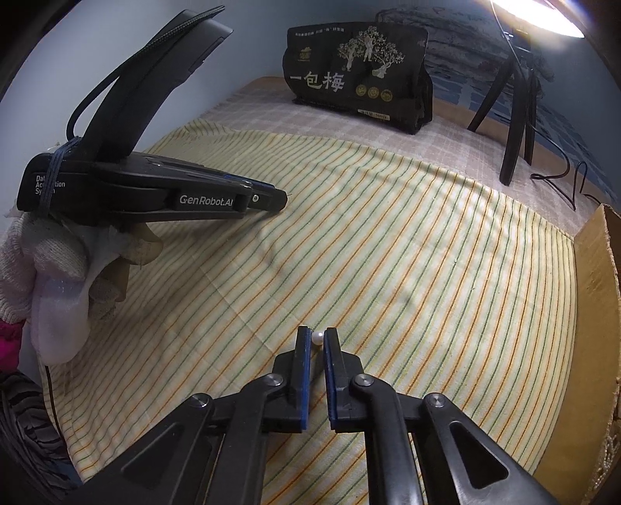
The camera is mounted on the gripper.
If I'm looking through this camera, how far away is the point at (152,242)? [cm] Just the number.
12.3
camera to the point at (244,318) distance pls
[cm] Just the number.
14.7
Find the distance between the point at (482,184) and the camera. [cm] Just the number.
17.5
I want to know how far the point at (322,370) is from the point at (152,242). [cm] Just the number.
12.7
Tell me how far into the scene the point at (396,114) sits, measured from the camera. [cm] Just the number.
23.9
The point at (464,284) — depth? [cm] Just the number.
13.8
